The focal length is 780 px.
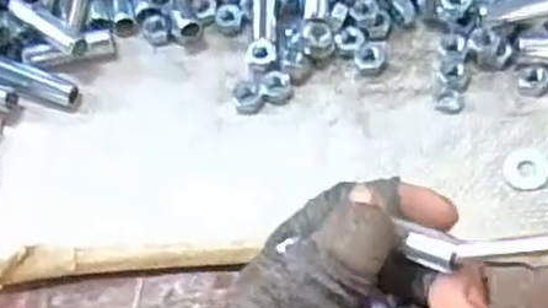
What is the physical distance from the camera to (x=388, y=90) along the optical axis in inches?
14.09

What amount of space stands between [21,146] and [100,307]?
8.8 centimetres

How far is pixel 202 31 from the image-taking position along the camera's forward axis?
0.376 metres

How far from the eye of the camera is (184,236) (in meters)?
0.333

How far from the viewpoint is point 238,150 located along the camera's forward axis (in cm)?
35.2

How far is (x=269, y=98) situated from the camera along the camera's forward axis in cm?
35.9

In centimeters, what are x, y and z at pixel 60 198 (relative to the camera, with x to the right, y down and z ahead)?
(-9.4, 2.0, 34.7)

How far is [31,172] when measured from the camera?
0.357m

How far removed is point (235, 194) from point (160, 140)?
4.5cm

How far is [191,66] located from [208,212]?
0.076 metres

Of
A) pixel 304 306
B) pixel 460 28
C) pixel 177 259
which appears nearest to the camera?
pixel 304 306

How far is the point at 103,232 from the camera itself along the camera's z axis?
33.4 centimetres

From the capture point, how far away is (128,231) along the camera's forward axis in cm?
33.4

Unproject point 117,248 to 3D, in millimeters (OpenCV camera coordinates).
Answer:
(-66, 40, 331)

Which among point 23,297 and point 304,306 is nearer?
point 304,306

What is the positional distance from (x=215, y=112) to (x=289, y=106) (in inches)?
1.35

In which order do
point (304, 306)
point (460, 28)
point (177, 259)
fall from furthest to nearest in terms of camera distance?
point (460, 28)
point (177, 259)
point (304, 306)

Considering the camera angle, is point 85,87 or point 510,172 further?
point 85,87

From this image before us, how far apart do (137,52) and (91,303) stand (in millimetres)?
123

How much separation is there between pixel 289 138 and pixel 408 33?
7.7 centimetres

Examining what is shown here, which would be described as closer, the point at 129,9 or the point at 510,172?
the point at 510,172

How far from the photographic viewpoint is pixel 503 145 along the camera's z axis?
335 mm

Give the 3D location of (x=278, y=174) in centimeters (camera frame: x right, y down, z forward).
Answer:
(0.2, 0.9, 34.5)
